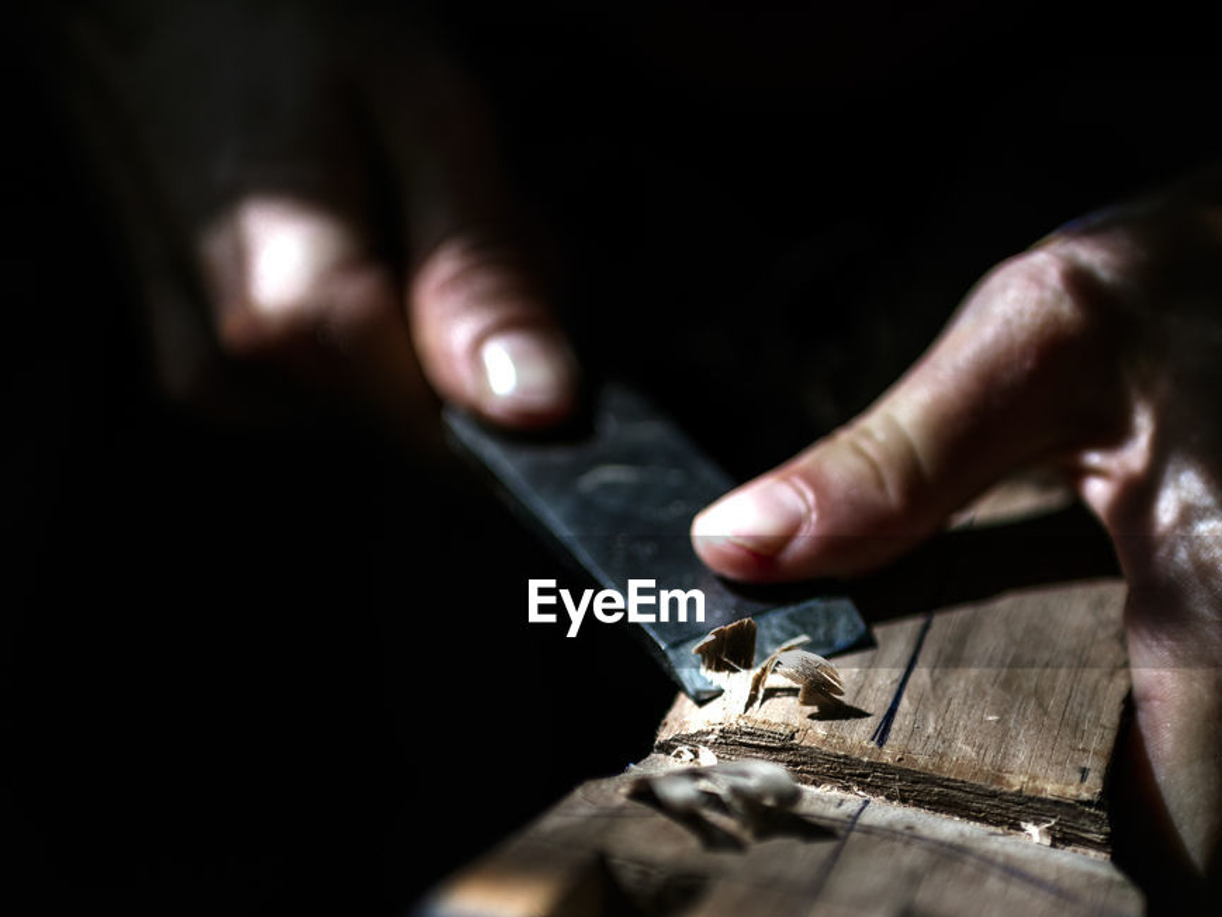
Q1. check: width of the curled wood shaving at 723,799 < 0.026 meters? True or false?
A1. True

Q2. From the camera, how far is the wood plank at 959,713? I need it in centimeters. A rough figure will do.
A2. Roughly 21 centimeters from the viewpoint.

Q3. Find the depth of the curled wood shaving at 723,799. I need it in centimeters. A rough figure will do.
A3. 18 centimeters.

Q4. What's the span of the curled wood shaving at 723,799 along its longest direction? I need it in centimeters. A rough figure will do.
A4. It's about 2 centimeters long.

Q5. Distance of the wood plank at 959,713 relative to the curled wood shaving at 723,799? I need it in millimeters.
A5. About 43 millimeters, straight-line.

